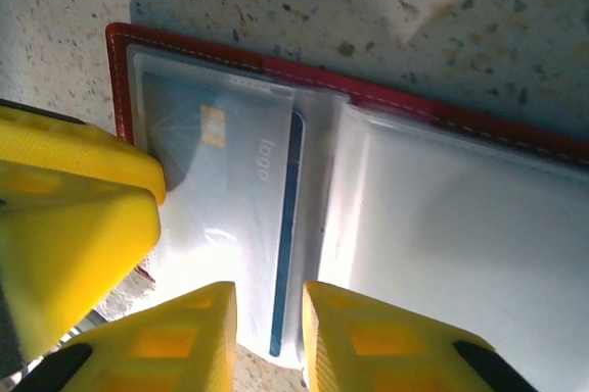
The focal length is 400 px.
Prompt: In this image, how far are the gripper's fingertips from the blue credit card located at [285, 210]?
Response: Approx. 1 inch

